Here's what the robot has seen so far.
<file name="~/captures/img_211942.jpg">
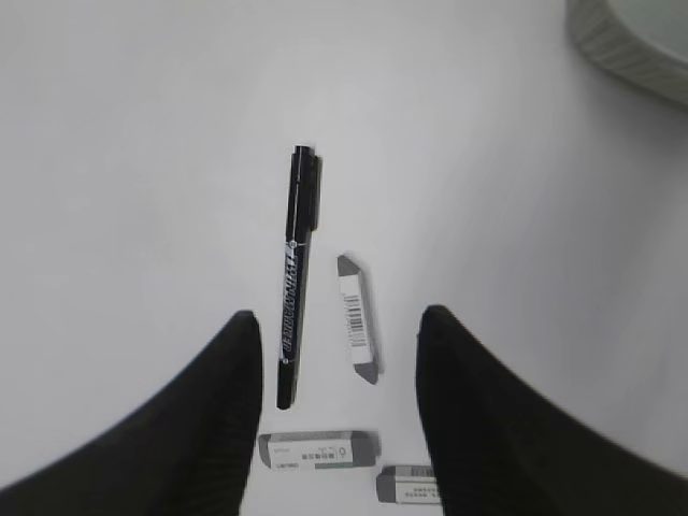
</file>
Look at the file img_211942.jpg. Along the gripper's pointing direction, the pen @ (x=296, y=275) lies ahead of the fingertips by 135 millimetres.
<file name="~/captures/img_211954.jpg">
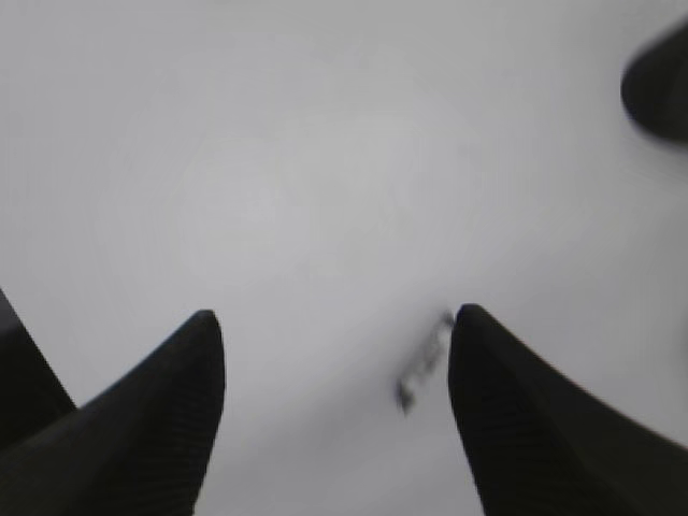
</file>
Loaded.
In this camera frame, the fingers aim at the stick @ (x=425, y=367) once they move down.
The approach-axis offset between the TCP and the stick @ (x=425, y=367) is 151 millimetres.
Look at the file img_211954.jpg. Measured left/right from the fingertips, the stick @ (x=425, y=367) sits 52 millimetres right.
